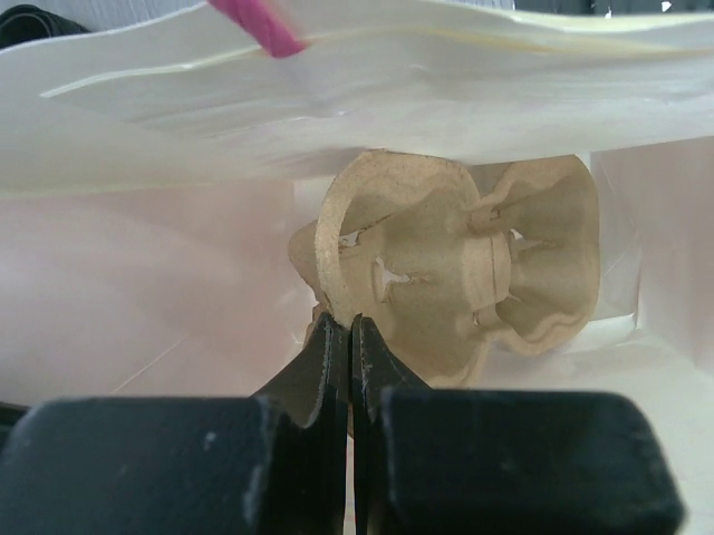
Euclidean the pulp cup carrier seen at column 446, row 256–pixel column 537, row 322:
3 inches.
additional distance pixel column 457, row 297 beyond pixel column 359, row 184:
2 inches.
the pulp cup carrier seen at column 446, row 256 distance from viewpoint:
8 inches.
